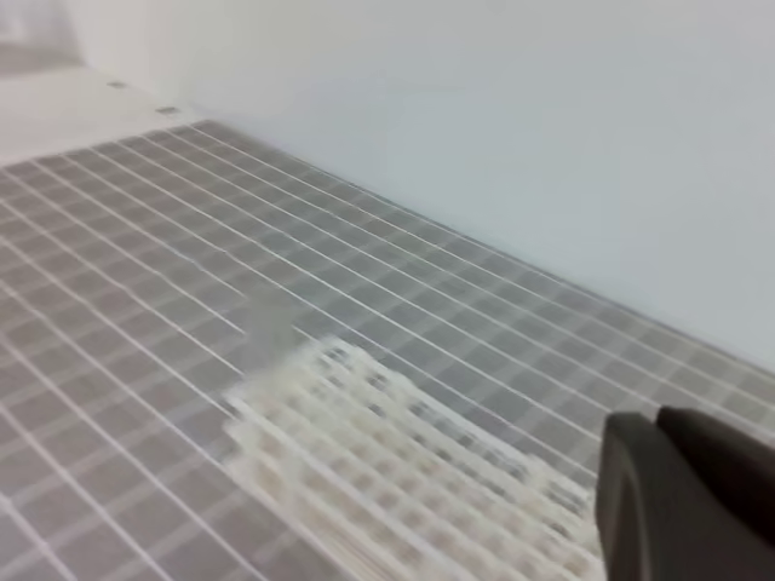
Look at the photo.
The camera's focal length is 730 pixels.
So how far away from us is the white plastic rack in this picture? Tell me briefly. The distance between the lens and the white plastic rack is 44.1 cm.
